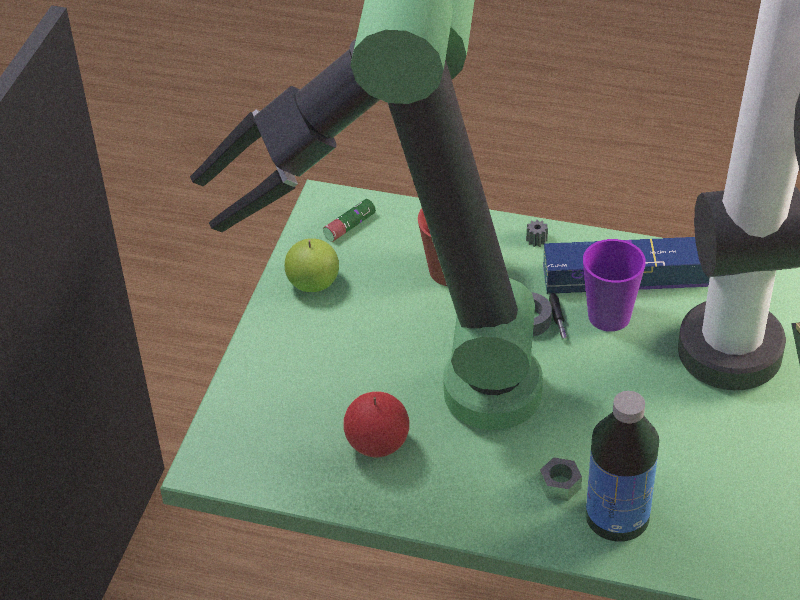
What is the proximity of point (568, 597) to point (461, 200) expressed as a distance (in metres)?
1.035

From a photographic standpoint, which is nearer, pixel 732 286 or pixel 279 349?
pixel 732 286

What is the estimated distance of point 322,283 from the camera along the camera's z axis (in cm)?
190.1

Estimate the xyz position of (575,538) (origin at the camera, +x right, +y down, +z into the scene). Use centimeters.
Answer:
(17.9, 24.3, 167.2)

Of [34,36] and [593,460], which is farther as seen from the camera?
[34,36]

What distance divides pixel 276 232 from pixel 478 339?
1374 millimetres

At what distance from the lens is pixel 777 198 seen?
1.623 m

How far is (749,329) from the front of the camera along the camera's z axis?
1.767 meters

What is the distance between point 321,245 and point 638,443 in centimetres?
50.1

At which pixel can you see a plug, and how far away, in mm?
(557,314), 1877 mm

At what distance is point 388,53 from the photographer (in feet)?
4.711

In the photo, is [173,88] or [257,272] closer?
[257,272]

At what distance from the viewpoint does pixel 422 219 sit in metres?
1.903

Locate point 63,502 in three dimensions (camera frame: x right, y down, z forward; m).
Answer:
(-0.462, 0.278, 2.252)

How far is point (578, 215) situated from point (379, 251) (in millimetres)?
1107

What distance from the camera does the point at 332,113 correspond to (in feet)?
5.134

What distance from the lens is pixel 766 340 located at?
1807 mm

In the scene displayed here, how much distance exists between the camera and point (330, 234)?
1.981 m

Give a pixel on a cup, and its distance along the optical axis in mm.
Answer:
(612,282), 1801 mm
